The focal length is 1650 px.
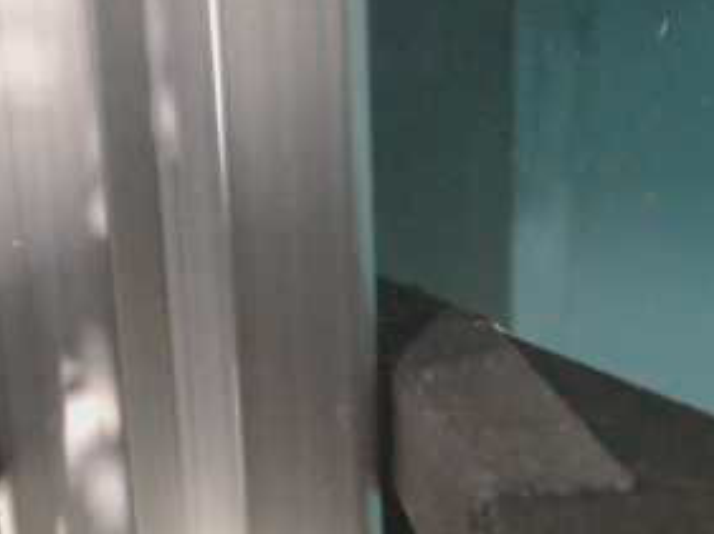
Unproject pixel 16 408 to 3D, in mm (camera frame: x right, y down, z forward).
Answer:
(-24, 10, 115)

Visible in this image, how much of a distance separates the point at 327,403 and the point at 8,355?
0.02 meters

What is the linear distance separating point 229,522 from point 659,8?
0.279ft

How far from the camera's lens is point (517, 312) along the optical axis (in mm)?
188

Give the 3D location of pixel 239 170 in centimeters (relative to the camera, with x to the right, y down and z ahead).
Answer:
(-0.8, -0.7, 11.2)

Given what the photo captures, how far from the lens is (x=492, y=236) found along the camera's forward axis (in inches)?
7.30

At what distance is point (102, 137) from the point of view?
110mm

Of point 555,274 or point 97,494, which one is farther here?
point 555,274

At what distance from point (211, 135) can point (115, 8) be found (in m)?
0.01

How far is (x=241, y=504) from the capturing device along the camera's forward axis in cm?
11.8

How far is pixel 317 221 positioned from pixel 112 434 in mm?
21

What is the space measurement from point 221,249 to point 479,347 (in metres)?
0.02

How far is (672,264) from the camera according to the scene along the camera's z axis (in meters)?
0.19

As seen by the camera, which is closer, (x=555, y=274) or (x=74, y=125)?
(x=74, y=125)

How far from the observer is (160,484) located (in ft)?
0.39

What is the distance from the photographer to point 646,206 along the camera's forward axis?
0.19 metres

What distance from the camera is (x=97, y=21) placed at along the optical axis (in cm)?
10.8

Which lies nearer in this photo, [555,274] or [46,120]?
[46,120]

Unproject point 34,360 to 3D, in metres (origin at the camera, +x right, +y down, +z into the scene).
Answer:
(-0.023, 0.007, 0.114)

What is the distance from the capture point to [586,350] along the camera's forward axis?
19.1cm
